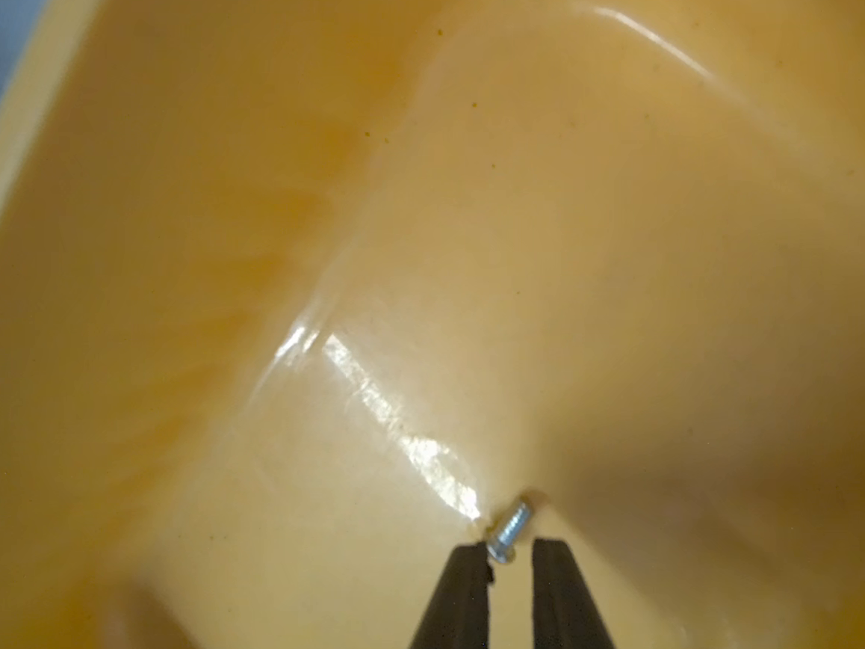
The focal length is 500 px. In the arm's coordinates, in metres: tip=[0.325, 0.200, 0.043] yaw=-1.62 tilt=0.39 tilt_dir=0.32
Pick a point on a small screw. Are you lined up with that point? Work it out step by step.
Small screw: pixel (510, 526)
Going straight down, the gripper lands at: (525, 493)
Error right in the image ~ -0.004 m
Error up in the image ~ -0.007 m
Image right, in the arm's axes = (cos(yaw), sin(yaw)) = (cos(-1.62), sin(-1.62)) = (-0.049, -0.999)
Image up, in the arm's axes = (-sin(yaw), cos(yaw)) = (0.999, -0.049)
Move = error right * image right + error up * image up = -0.004 * (-0.049, -0.999) + (-0.007) * (0.999, -0.049) = (-0.007, 0.004) m
Goal = tip + move = (0.325, 0.200) + (-0.007, 0.004) = (0.318, 0.204) m
Length of the move = sqrt((-0.007)**2 + 0.004**2) = 0.008 m
Lined up (within 0.02 m)? 0.008 < 0.02, so yes
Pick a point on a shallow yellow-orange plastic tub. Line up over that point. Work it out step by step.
Shallow yellow-orange plastic tub: pixel (685, 189)
Going straight down, the gripper lands at: (525, 493)
Error right in the image ~ 0.034 m
Error up in the image ~ 0.069 m
Image right, in the arm's axes = (cos(yaw), sin(yaw)) = (cos(-1.62), sin(-1.62)) = (-0.049, -0.999)
Image up, in the arm's axes = (-sin(yaw), cos(yaw)) = (0.999, -0.049)
Move = error right * image right + error up * image up = 0.034 * (-0.049, -0.999) + 0.069 * (0.999, -0.049) = (0.067, -0.037) m
Goal = tip + move = (0.325, 0.200) + (0.067, -0.037) = (0.392, 0.163) m
Length of the move = sqrt(0.067**2 + (-0.037)**2) = 0.077 m
Already lined up (within 0.02 m)? 0.077 >= 0.02, so no
